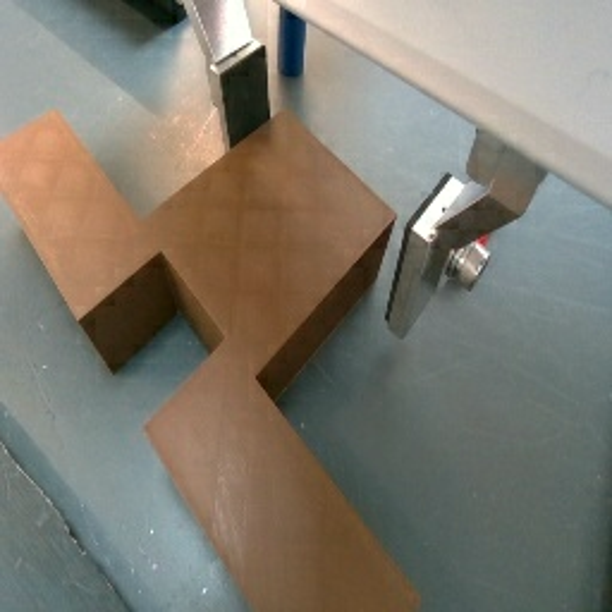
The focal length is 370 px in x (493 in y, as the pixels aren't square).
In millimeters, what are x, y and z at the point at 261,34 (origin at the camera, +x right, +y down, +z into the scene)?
(-23, -126, 229)

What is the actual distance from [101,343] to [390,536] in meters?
0.109

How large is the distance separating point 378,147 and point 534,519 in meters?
0.142

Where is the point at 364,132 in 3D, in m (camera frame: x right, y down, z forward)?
(0.035, -0.070, 0.199)

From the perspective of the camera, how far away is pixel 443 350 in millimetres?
152

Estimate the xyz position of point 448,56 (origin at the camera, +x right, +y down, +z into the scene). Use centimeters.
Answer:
(2.6, -3.3, 6.6)

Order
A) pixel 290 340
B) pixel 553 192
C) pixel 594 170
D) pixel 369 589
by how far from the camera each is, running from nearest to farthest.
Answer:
pixel 594 170
pixel 369 589
pixel 290 340
pixel 553 192

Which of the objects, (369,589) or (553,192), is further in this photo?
(553,192)

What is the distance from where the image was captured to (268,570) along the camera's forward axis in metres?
0.096

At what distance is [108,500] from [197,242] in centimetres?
7.2

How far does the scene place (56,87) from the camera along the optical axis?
7.82 inches

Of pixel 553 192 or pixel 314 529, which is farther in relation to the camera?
pixel 553 192

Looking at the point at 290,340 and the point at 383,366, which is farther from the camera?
the point at 383,366

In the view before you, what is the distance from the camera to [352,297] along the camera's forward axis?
0.487ft

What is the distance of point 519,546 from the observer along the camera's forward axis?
0.125 m

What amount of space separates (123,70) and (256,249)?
13.7 centimetres

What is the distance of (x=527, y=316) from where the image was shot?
16.1cm

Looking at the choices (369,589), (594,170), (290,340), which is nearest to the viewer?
(594,170)

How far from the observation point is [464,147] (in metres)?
0.200

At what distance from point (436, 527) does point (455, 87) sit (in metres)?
0.106

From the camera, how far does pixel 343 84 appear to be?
21.5cm

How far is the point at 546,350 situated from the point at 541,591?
0.070 meters

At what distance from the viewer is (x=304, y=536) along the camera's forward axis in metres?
0.099
